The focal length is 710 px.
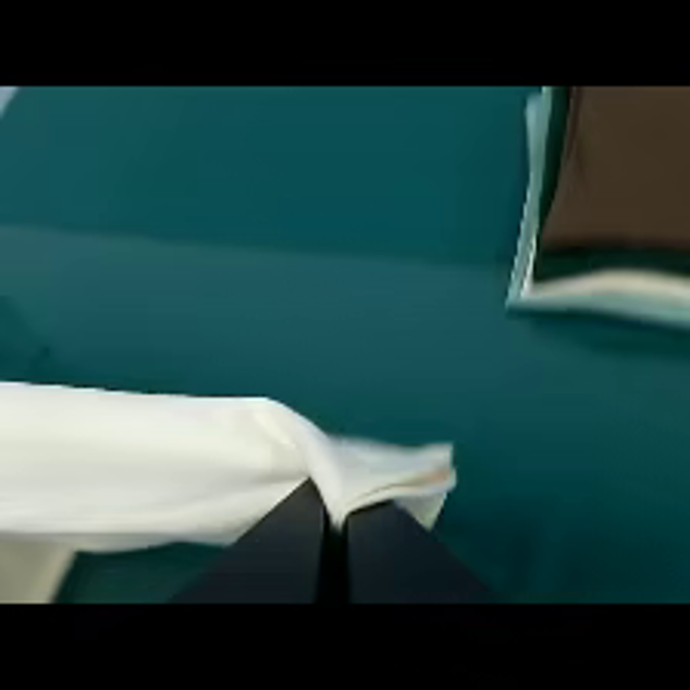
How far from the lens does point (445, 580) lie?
11.1cm

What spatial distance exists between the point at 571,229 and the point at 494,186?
11.9 cm

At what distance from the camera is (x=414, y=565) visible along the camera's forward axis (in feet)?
0.385

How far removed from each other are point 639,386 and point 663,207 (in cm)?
14.8

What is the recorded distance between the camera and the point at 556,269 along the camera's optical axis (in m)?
0.611

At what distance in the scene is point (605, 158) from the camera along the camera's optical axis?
0.599 m

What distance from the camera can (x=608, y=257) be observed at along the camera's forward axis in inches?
23.42

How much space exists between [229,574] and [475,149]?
689 mm

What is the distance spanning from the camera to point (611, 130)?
602 mm

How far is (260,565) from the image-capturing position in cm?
11.6

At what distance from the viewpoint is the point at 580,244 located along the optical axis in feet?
1.956

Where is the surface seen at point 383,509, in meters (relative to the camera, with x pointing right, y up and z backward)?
(0.017, -0.026, -0.143)

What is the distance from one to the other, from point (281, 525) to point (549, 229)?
1.777ft

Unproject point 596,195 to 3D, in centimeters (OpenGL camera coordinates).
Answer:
(24.8, 15.7, -59.3)

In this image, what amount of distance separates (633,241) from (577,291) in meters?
0.056

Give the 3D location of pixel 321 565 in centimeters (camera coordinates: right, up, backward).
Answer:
(0.4, -3.1, -12.1)

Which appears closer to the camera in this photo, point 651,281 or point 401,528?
point 401,528

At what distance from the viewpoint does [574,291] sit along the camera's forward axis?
1.961 feet

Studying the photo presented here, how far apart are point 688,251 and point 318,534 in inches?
21.97
